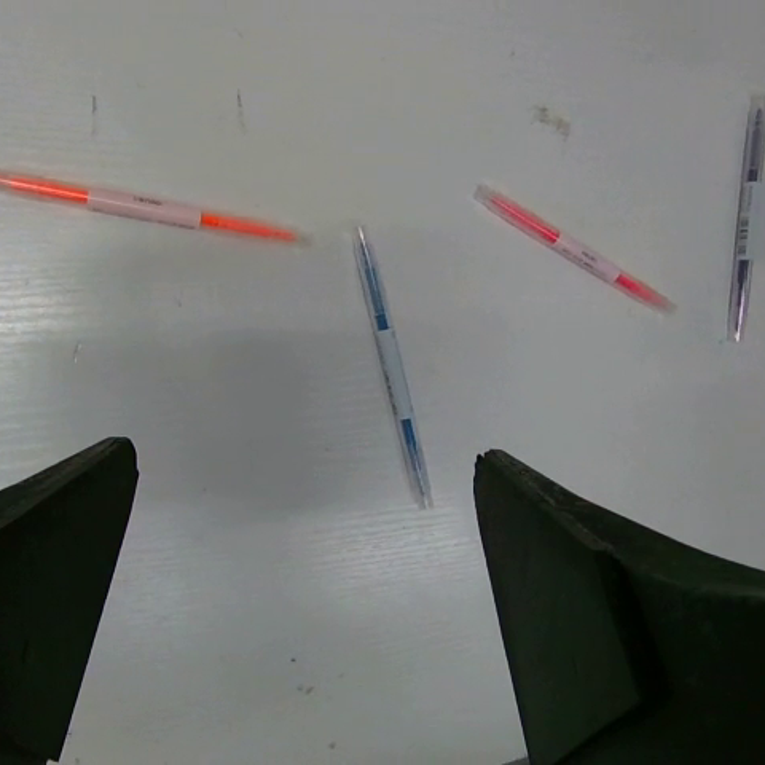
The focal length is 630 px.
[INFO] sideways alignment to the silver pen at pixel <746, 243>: right by 10.8 inches
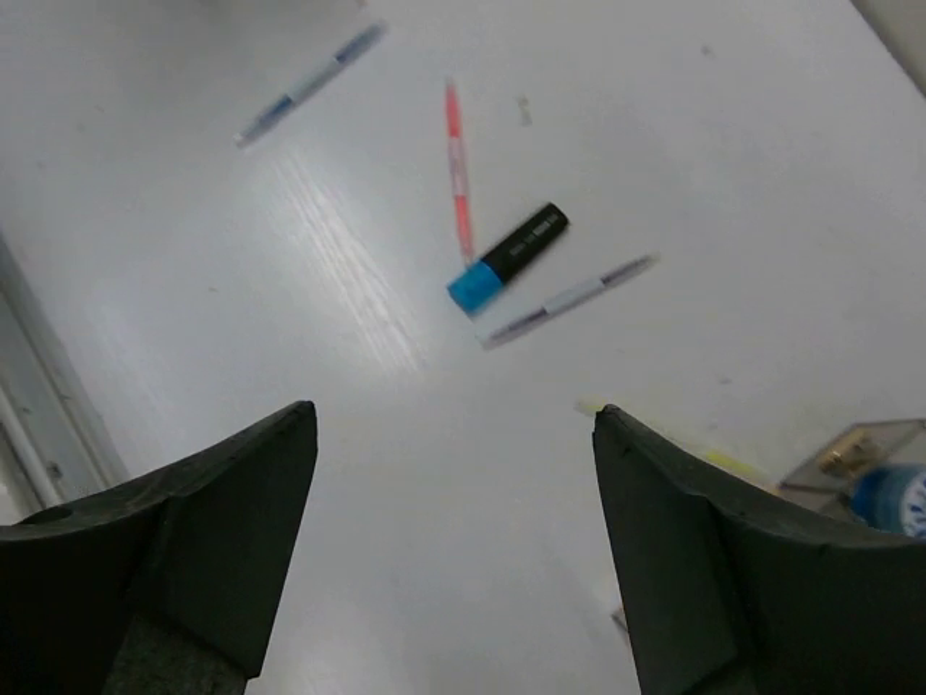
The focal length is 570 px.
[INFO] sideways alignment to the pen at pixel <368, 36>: left by 3.3 inches
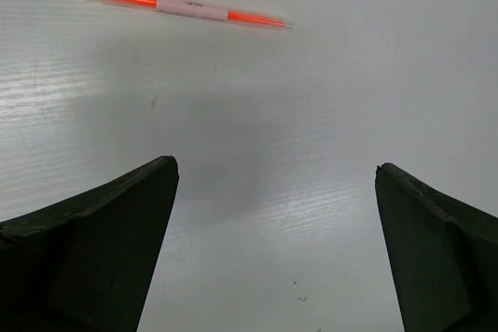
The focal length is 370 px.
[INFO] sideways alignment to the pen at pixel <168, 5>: left by 3.0 inches
